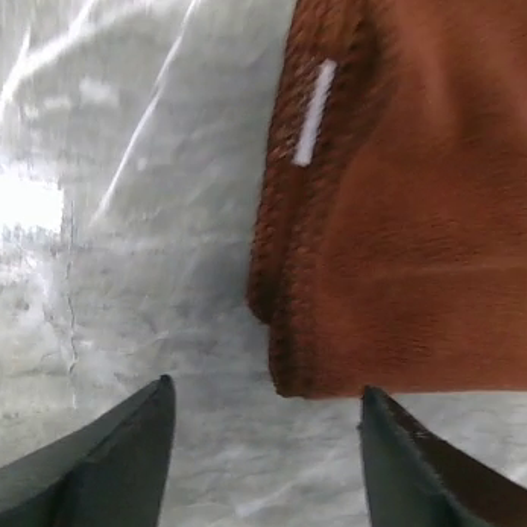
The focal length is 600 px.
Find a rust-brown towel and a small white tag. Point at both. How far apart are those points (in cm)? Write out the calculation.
Rust-brown towel: at (523, 173), depth ≈ 15.8 cm
Small white tag: at (327, 72), depth ≈ 14.1 cm
Difference in the image plane ≈ 5.7 cm
Depth difference = 15.8 − 14.1 = 1.7 cm
Distance = √(difference in the image plane² + depth difference²) = √(5.7² + 1.7²) = 5.9 cm
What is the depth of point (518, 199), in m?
0.161
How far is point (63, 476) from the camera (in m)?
0.086
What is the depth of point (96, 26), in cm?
13.3
